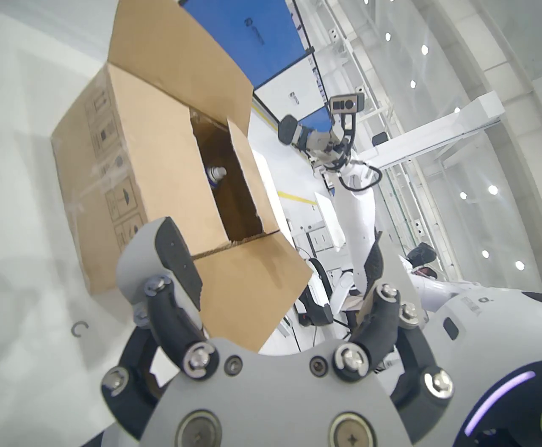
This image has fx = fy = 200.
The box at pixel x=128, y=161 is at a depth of 0.19 meters.
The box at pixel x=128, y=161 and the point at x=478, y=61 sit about 5.76 meters from each other.
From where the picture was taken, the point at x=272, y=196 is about 0.96 meters away.
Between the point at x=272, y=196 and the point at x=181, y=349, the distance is 0.91 meters.
